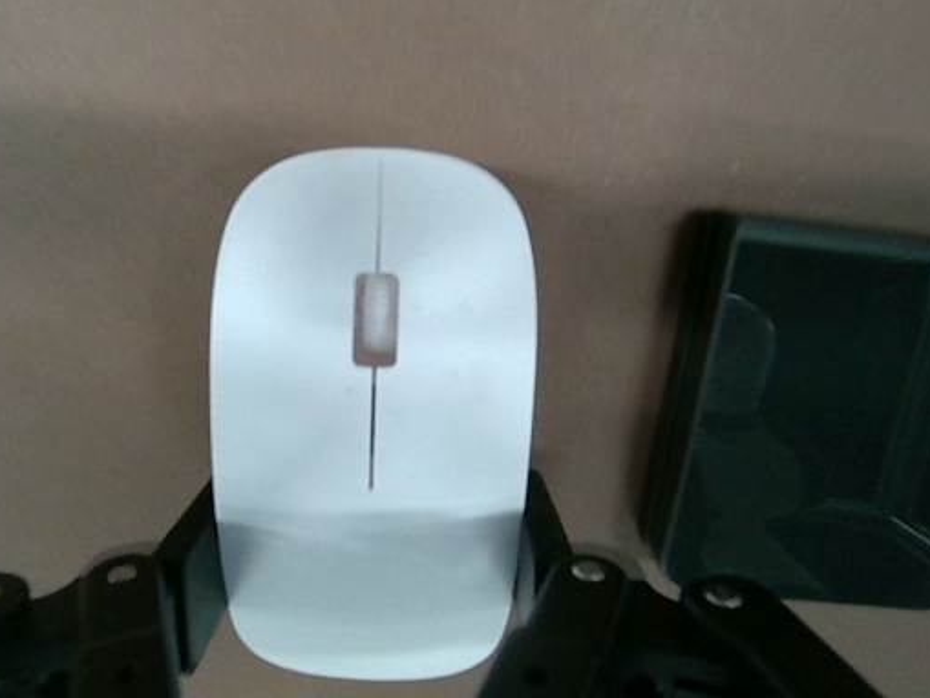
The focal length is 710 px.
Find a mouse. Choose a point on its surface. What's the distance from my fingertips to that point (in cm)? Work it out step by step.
Where the fingertips would meet: pixel (376, 535), depth ≈ 16.4 cm
Mouse: pixel (371, 360), depth ≈ 12.5 cm
Forward = object depth - fingertip depth = 12.5 - 16.4 = -3.9 cm
Right of the fingertips ≈ 0.2 cm
Down from the fingertips ≈ -4.6 cm
Distance = sqrt(forward^2 + right^2 + down^2) = sqrt((-3.9)^2 + 0.2^2 + (-4.6)^2) = 6.0 cm
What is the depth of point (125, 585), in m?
0.11
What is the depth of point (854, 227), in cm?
14.6
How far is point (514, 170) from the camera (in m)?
0.15
